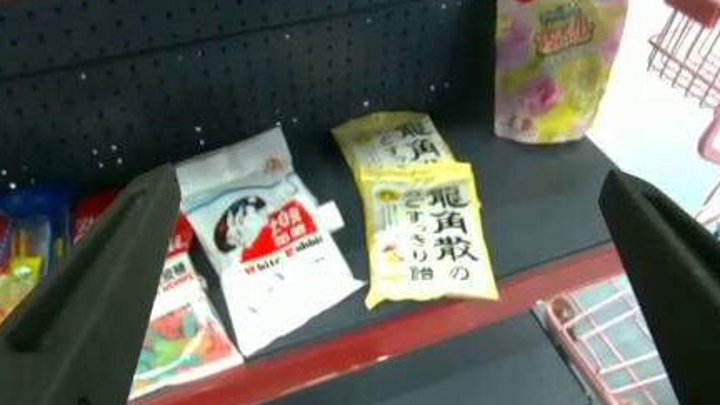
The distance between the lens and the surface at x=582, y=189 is 26.6 inches.
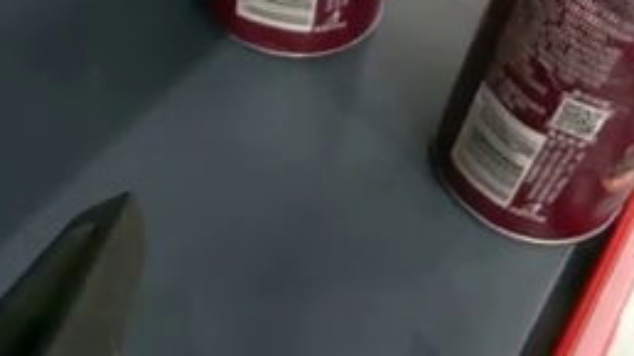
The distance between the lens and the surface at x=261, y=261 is 9.2 inches.
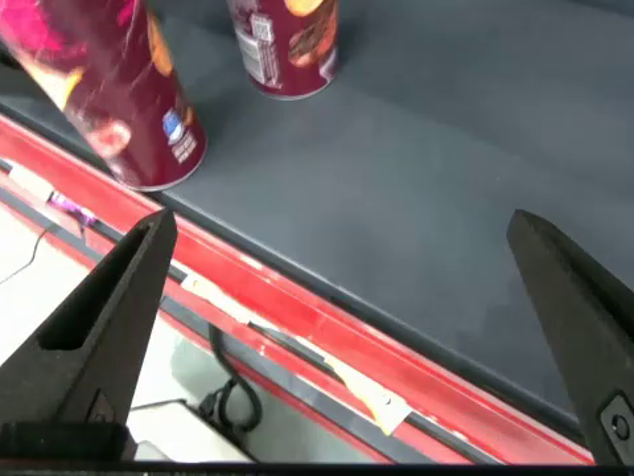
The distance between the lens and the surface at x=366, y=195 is 10.2 inches.
